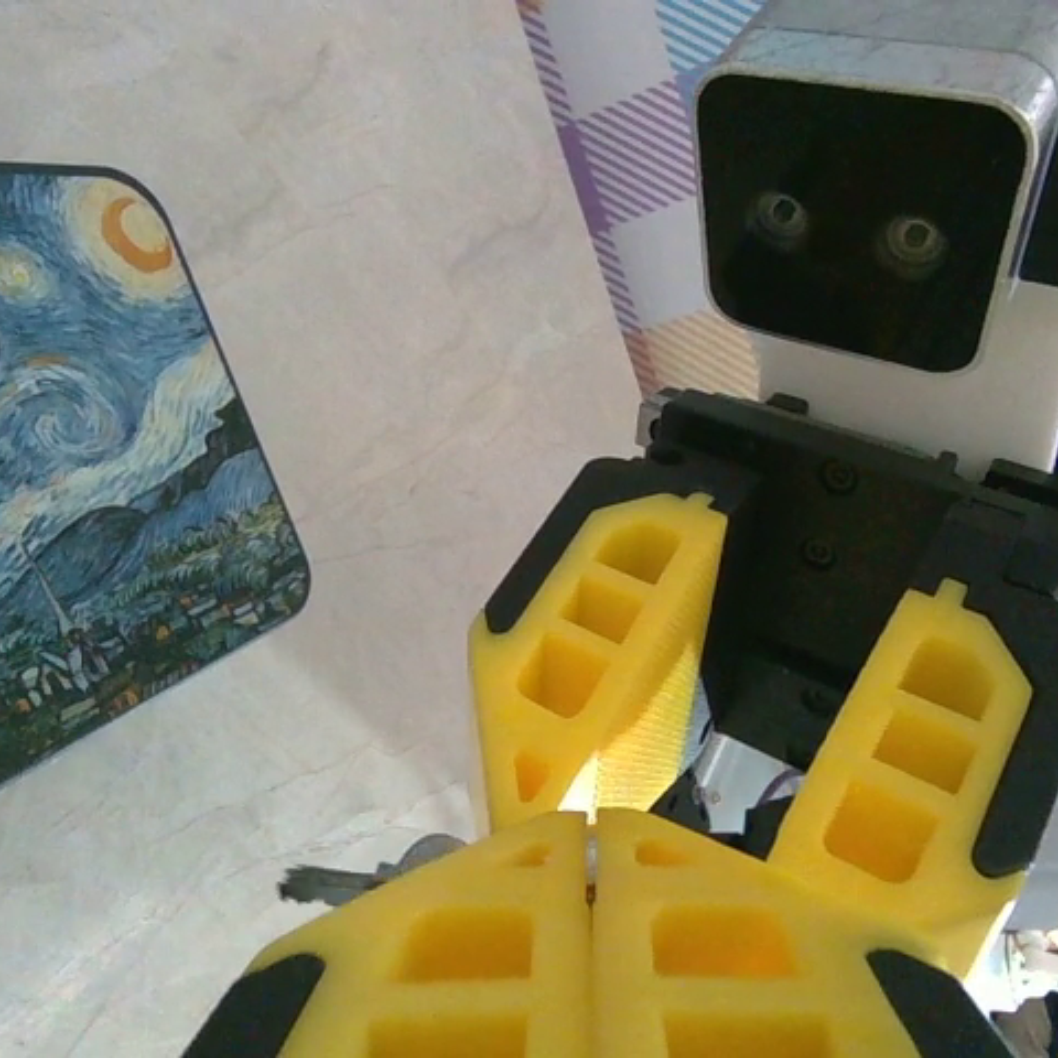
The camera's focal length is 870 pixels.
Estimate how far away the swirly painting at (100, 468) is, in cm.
21.8
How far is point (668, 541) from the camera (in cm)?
13.2
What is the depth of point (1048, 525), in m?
0.13
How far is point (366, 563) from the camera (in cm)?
38.9
